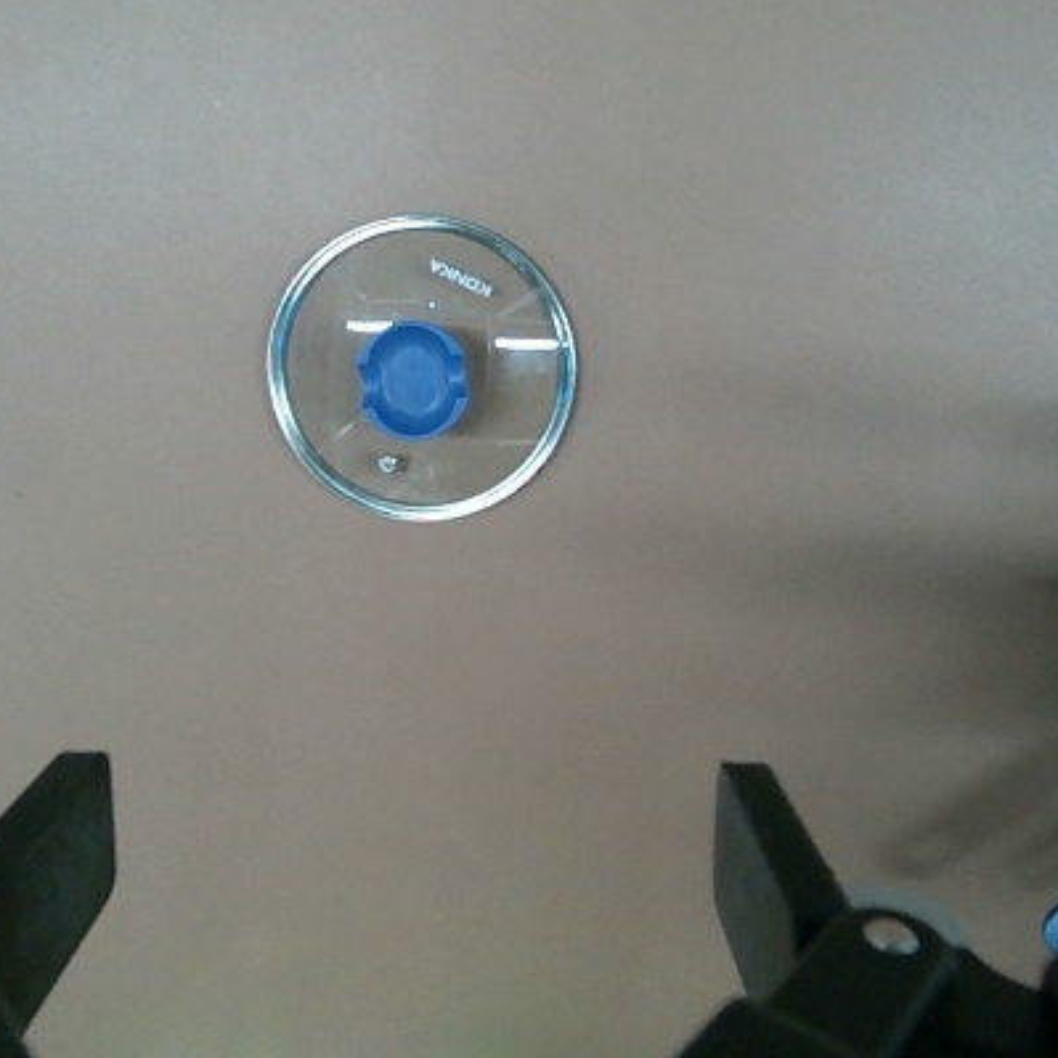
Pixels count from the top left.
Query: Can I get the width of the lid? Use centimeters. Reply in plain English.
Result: Maybe 17.2 centimeters.
